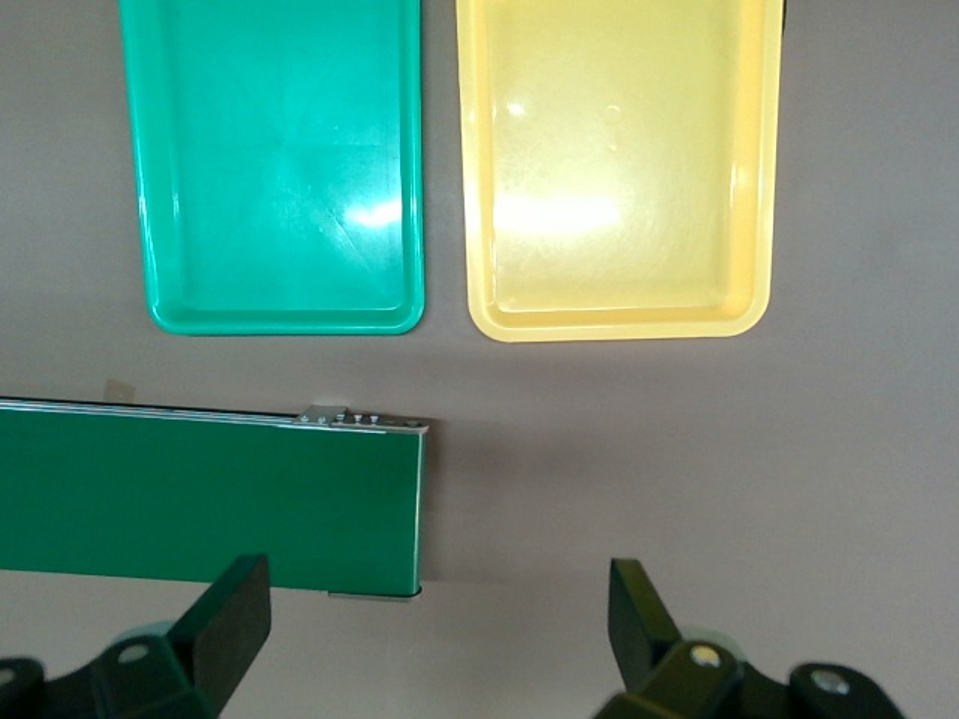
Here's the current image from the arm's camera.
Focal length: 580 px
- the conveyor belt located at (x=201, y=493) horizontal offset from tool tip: 23.1 cm to the left
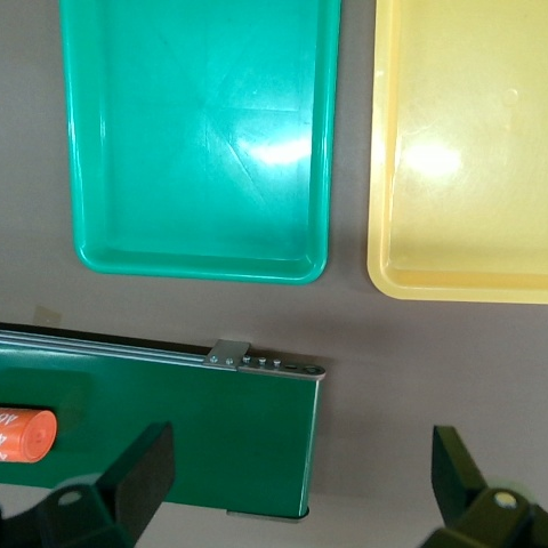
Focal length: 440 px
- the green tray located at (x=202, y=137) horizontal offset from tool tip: 11.9 cm to the left
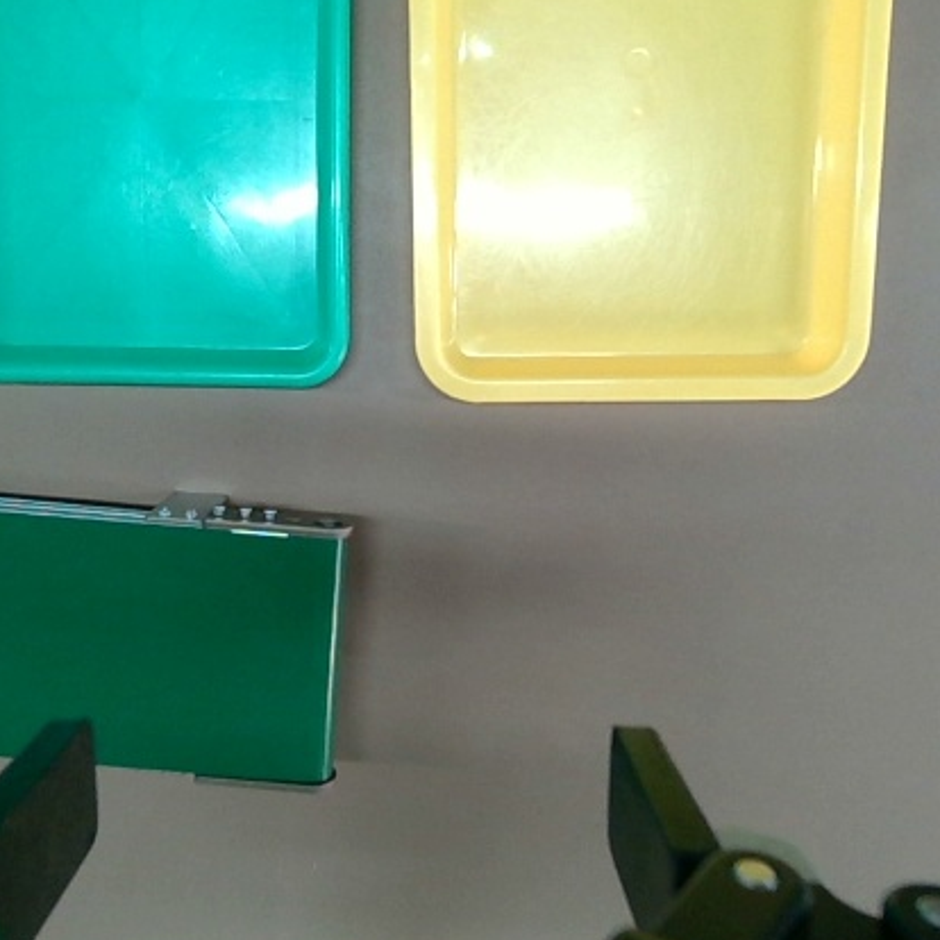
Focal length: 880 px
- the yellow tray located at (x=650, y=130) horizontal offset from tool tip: 15.1 cm to the right
